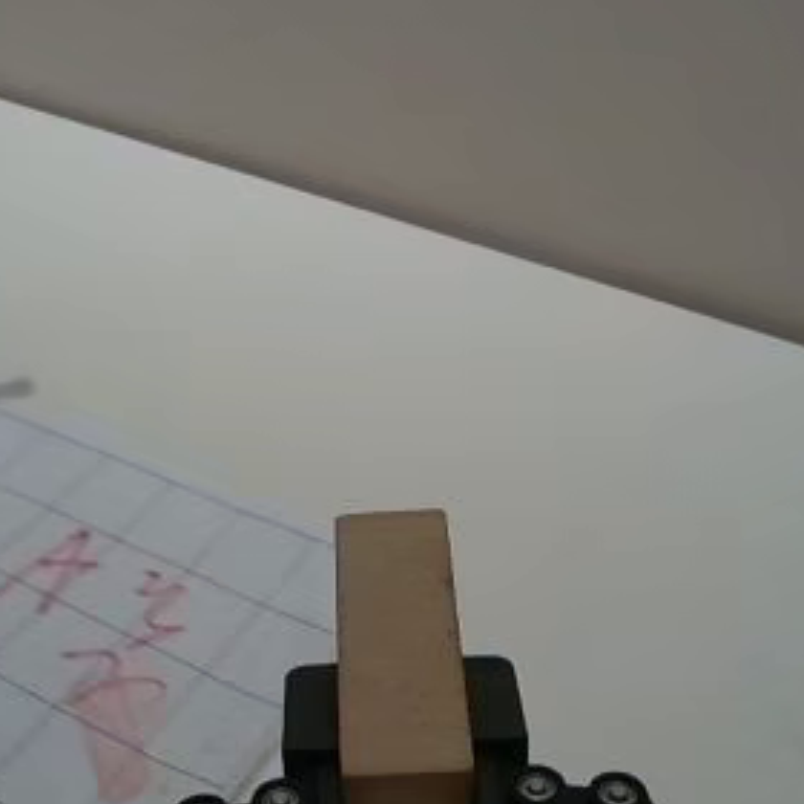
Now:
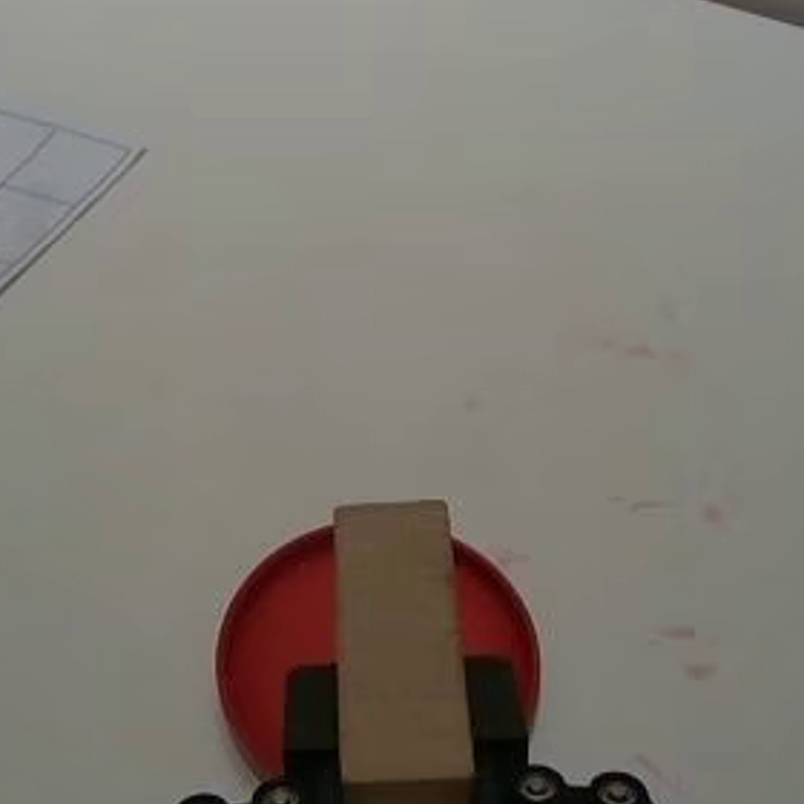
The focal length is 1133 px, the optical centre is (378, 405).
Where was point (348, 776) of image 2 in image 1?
on the gripper
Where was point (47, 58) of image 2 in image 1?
[288, 456]
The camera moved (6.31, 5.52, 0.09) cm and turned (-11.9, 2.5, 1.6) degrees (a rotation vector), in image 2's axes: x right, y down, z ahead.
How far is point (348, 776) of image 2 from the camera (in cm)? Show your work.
In image 1: it moves with the camera, so can't triangulate
Estimated depth ≈ 15.3 cm
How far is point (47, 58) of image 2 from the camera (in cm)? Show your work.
In image 1: (288, 456)
Lens distortion: small
With the camera's turn undone = (288, 456) rotated by (11.9, -2.5, -1.6) degrees = (235, 222)
Disparity in x = 235 − 47 = 188 px
Pixels from centre = 235 − 378 = -143 px
Depth = (focal length × move right − pixels from centre × move ahead) / disparity = (1133 × 6.31 − (-143) × 0.09) / 188 = (7149.23 − (-12.87)) / 188 = 7162.1 / 188 = 38.1 cm
